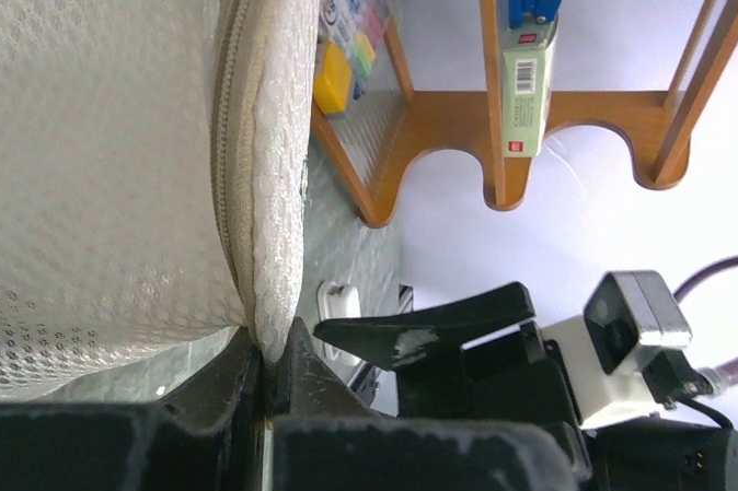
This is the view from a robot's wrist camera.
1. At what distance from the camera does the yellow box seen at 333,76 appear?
37.4 cm
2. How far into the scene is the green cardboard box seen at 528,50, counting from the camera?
36.1 cm
